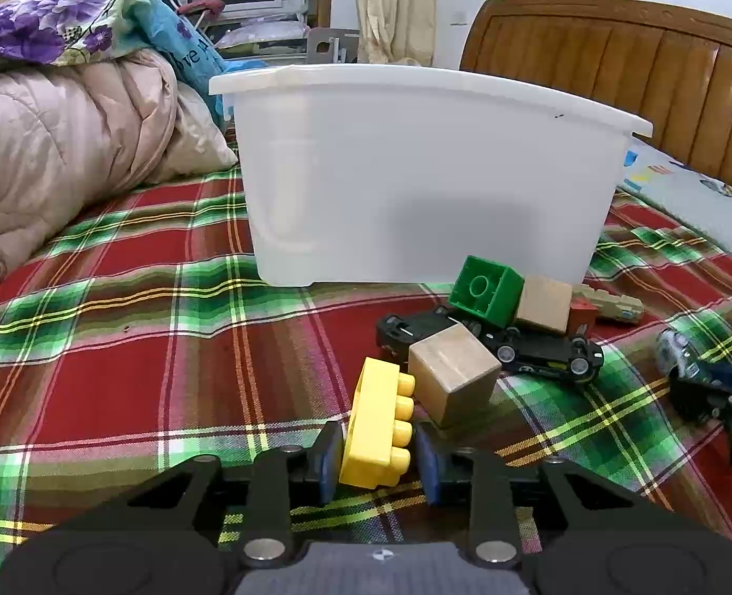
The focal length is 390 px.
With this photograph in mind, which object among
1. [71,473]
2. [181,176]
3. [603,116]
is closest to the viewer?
[71,473]

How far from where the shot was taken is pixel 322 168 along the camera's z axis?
20.6cm

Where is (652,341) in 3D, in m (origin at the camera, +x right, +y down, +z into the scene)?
(0.188, 0.023, 0.207)

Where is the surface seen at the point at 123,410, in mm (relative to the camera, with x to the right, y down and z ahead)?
(-114, 49, 153)

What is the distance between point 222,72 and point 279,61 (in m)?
1.54

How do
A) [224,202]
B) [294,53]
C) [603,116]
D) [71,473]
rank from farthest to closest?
[294,53], [224,202], [603,116], [71,473]

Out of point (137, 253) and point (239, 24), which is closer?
point (137, 253)

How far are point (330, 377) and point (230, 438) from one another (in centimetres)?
5.5

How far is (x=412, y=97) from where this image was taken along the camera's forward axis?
18.2 centimetres

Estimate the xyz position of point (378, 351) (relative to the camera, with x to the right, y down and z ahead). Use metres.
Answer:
(0.006, 0.027, 0.196)

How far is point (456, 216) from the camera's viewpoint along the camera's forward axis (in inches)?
8.87

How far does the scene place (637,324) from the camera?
224 millimetres

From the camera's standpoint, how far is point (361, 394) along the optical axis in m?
0.14

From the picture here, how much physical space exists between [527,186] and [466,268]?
0.07 meters

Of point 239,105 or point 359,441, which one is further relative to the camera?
point 239,105

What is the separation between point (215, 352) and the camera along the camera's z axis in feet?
0.63

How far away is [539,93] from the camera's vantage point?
0.18 metres

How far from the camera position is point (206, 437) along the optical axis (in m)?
0.14

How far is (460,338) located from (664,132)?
1.00 m

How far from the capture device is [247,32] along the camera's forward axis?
1705 mm

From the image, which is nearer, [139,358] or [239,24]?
[139,358]

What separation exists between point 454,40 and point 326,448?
2.07m

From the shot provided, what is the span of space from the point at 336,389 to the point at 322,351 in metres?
0.03
